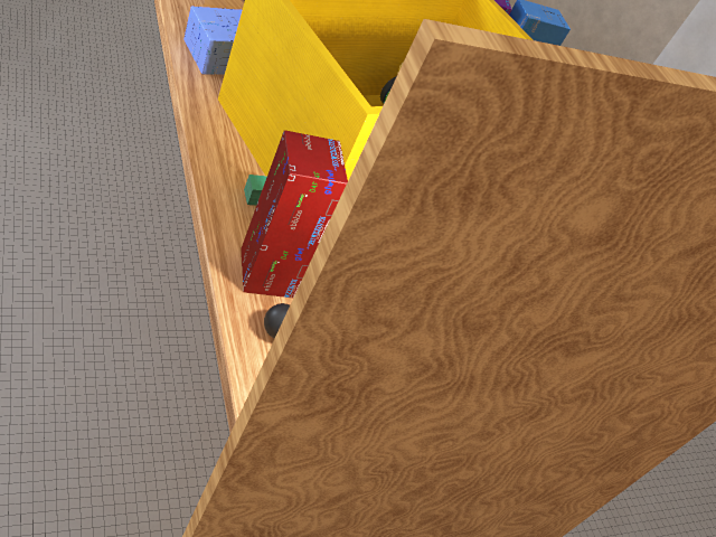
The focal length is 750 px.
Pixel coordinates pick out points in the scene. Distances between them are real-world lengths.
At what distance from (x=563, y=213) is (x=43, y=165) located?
170.8 cm

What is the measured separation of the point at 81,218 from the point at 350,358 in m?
1.415

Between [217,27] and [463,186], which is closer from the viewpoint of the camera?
[463,186]

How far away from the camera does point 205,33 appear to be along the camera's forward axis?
3.699ft

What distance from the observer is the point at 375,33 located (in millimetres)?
1173

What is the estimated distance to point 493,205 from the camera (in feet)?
1.820

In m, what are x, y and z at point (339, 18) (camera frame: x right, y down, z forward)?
(-0.027, -0.370, 1.111)

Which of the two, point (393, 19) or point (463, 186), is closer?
point (463, 186)

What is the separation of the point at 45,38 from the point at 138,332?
1126 mm

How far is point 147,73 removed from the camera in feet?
7.778

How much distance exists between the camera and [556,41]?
1363 mm

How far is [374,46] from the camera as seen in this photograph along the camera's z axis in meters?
1.195

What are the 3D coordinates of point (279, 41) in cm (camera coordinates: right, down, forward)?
(-10.1, -29.1, 96.5)

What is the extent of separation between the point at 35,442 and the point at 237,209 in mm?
802

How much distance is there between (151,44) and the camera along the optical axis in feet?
8.138

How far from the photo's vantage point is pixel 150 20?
8.421ft

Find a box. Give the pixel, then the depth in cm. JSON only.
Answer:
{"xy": [292, 213], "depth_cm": 81.0}

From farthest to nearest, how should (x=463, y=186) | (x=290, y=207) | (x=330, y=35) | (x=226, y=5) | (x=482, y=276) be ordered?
(x=226, y=5) → (x=330, y=35) → (x=290, y=207) → (x=482, y=276) → (x=463, y=186)
